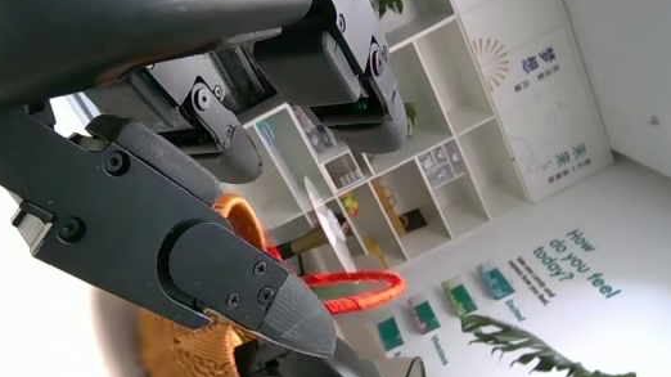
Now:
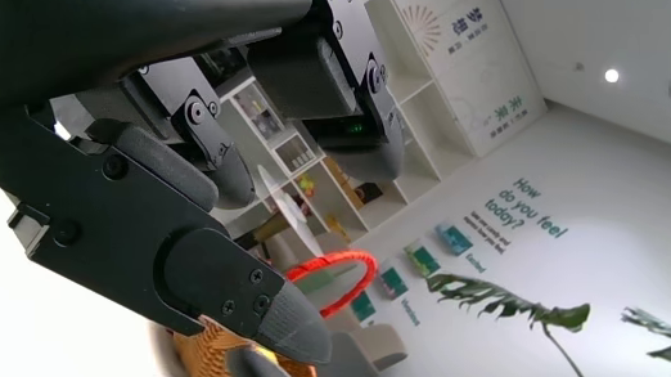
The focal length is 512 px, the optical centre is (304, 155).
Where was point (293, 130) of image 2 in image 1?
[343, 147]
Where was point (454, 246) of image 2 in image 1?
[495, 289]
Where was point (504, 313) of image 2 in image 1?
[539, 367]
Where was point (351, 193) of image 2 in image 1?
[395, 219]
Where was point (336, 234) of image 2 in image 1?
[374, 258]
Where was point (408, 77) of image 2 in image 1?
[468, 110]
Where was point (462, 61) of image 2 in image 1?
[527, 100]
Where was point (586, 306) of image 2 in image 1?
[632, 375]
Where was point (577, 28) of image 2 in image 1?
[658, 81]
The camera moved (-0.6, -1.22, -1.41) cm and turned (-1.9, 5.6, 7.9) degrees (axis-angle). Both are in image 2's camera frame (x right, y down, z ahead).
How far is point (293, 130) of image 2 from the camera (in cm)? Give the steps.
In image 1: (343, 147)
Lens distortion: small
With the camera's turn undone = (343, 147) rotated by (1.9, -5.6, -7.9) degrees = (290, 128)
Parallax in x = 290 − 293 = -3 px, too small to triangulate
Depth ≈ 374.7 cm
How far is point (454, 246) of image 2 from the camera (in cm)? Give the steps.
In image 1: (495, 289)
Lens distortion: small
With the camera's turn undone = (495, 289) rotated by (1.9, -5.6, -7.9) degrees = (453, 244)
Parallax in y = 244 − 246 = -2 px, too small to triangulate
Depth ≈ 344.1 cm
